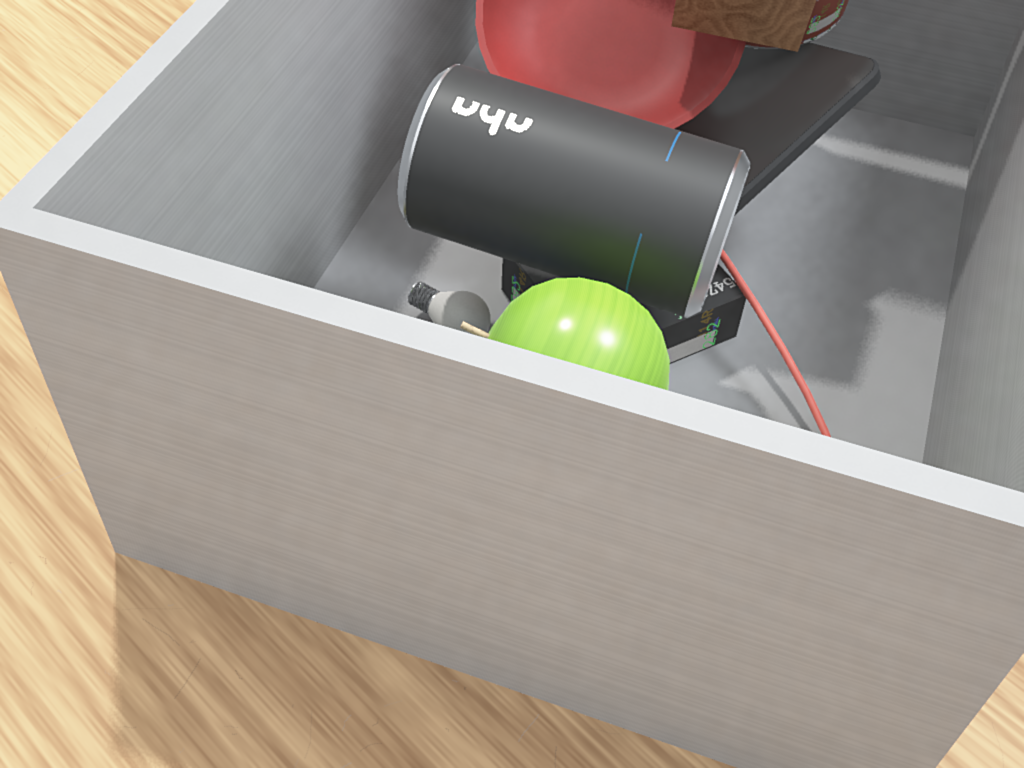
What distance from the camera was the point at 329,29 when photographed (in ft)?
1.598

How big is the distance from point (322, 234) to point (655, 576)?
26.8cm

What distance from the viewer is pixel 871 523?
11.50 inches

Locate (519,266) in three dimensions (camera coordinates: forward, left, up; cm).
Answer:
(52.4, -0.3, 5.2)

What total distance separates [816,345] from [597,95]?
0.490 feet

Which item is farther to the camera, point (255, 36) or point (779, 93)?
point (779, 93)

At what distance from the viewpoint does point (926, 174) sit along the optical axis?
2.032 ft

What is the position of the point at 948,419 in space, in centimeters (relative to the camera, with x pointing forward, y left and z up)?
(46.4, -17.1, -1.4)

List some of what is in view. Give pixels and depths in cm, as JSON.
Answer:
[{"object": "bulb", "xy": [451, 307], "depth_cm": 51.3}]

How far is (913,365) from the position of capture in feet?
1.745

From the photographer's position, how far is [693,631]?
0.356 meters

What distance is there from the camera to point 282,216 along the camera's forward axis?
49.4cm

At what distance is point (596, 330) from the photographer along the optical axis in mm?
387

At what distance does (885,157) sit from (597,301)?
0.302m

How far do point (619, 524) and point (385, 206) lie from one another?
0.303m

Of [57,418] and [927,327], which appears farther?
[927,327]

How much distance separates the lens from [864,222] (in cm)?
59.3

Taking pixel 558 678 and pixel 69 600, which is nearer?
pixel 558 678
